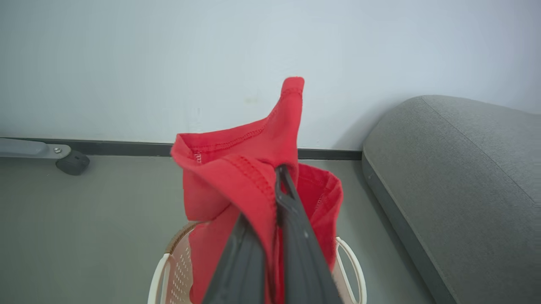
How far does the surface at x=354, y=57 lie from the point of view of this shot? No need to be exact. Answer: around 18 inches
dist the surface at x=430, y=193 to the surface at x=246, y=40? No need to be exact. Answer: around 20 inches
Give me the range from the camera to the surface at x=212, y=65. No need to be exact. Answer: around 16 inches
I need the actual distance from the surface at x=302, y=40 to the surface at x=116, y=112, not the on-screen one. No need to be exact. Answer: around 17 inches
Depth estimate for the surface at x=246, y=40, please. No need to be exact. Answer: around 15 inches
In this picture, how far from the camera is the surface at x=116, y=112? No need to be exact. Answer: around 18 inches
